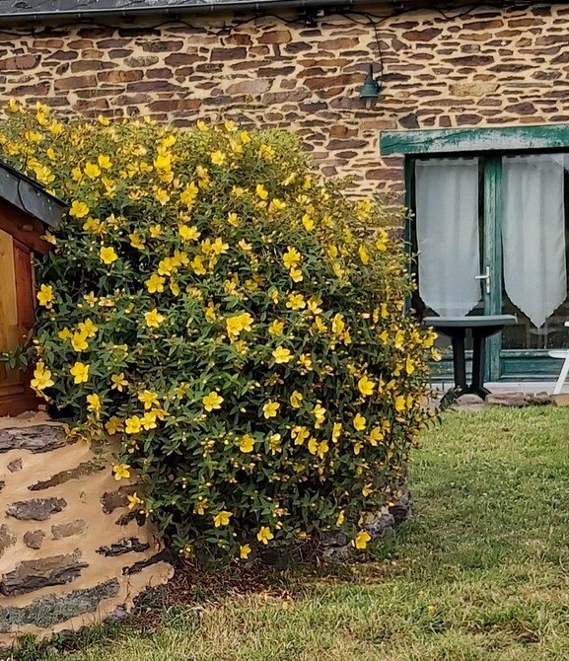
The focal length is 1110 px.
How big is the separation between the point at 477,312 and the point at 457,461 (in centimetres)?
439

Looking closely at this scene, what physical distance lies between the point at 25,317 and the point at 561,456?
4163 millimetres

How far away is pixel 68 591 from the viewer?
4.01 meters

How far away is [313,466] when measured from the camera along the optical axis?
14.7 ft

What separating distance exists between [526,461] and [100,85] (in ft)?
18.7

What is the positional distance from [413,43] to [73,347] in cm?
730

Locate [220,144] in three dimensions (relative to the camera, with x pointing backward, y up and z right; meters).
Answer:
(-4.84, 0.81, -0.28)

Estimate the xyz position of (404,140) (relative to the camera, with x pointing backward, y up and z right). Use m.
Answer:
(-10.73, 1.81, 1.13)

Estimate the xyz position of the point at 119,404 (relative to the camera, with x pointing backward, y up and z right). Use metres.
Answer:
(-4.21, -0.28, -0.63)

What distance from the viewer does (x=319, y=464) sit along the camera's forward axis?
4472 mm

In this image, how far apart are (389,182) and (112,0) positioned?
10.3ft

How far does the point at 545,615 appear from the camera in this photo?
165 inches

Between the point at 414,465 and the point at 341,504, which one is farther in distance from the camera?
the point at 414,465

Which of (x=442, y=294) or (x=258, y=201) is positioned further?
(x=442, y=294)

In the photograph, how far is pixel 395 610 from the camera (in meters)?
4.24

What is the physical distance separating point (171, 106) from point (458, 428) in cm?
436

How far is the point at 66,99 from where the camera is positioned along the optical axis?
1062cm

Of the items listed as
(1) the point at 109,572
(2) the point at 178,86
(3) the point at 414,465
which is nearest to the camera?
(1) the point at 109,572

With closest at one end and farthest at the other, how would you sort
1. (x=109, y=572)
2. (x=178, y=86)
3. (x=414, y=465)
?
(x=109, y=572) < (x=414, y=465) < (x=178, y=86)

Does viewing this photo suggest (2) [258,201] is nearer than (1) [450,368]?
Yes

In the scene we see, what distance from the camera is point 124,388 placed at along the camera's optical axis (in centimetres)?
413

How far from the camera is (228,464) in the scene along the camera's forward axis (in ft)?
13.7

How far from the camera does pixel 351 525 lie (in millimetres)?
4876
